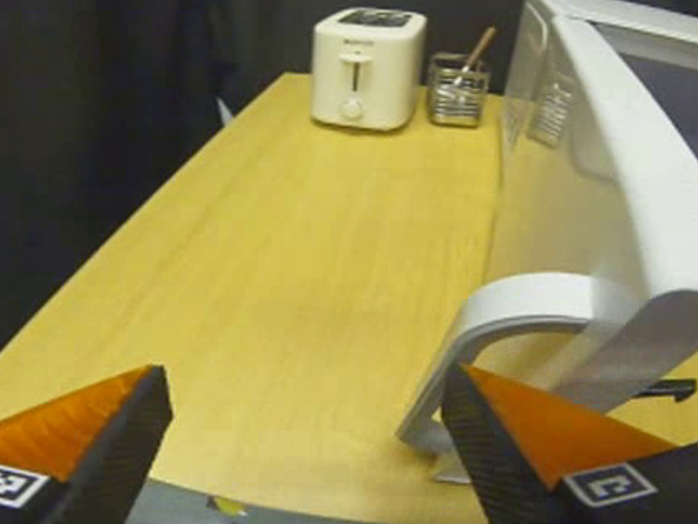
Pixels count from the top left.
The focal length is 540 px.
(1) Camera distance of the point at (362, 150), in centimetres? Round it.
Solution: 59 cm
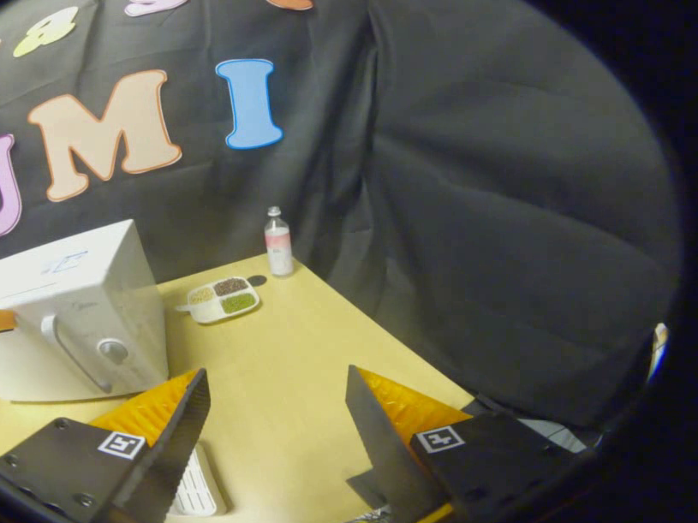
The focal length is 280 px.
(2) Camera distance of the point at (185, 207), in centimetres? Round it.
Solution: 60 cm
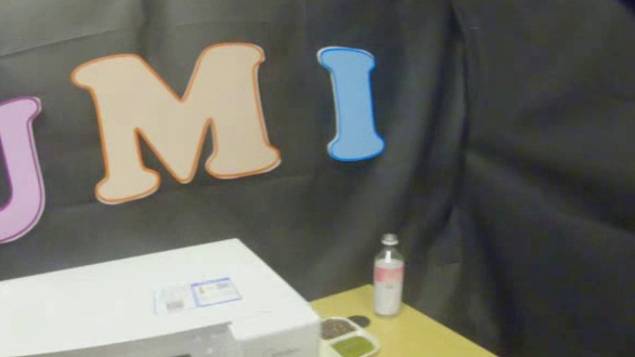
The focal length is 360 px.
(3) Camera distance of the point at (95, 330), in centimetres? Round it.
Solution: 23 cm
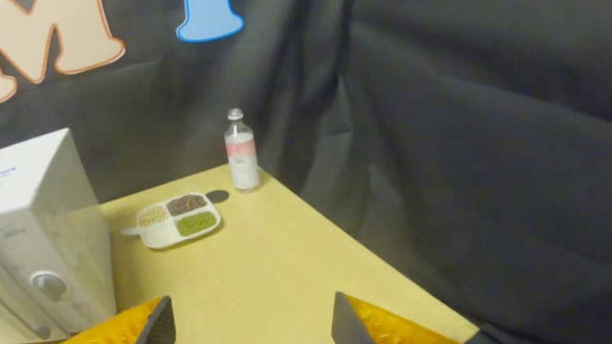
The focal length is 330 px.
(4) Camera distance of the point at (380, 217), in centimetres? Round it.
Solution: 105 cm
